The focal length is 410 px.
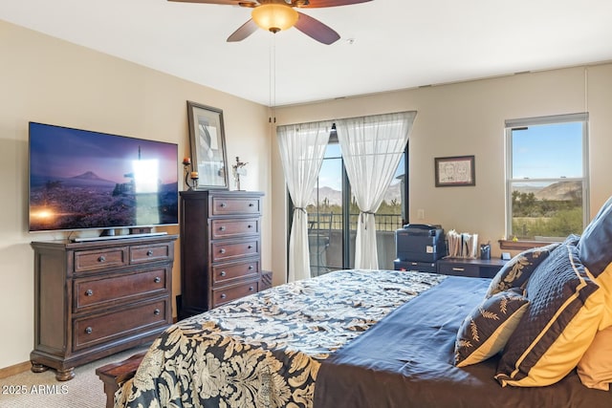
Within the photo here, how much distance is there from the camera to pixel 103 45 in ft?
11.7

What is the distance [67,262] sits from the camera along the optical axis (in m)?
2.98

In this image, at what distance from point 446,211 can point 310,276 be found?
6.59 ft

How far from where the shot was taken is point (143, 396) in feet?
5.48

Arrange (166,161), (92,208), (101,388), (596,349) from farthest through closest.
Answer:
(166,161) → (92,208) → (101,388) → (596,349)

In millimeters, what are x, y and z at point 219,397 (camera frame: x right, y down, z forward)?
(-335, 747, 1596)

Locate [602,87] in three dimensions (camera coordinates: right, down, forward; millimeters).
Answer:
(2838, -1115, 3943)

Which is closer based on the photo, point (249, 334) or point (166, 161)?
point (249, 334)

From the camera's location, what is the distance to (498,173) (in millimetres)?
4414

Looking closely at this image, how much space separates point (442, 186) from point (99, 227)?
11.6 ft

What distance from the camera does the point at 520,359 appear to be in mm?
1307

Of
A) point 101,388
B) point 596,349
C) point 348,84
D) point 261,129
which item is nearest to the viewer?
point 596,349

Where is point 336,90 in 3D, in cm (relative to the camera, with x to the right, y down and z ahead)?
(36, -137, 498)

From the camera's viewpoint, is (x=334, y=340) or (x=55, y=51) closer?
(x=334, y=340)

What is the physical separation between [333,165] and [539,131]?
8.01 feet

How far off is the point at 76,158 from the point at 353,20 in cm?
241

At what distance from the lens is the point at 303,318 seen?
79.7 inches

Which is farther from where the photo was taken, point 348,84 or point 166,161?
point 348,84

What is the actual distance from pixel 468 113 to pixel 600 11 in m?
1.69

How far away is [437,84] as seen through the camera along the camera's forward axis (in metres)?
4.70

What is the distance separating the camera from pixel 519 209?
440cm

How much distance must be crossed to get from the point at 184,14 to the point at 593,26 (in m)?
3.09

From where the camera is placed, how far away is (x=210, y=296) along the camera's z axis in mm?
4164
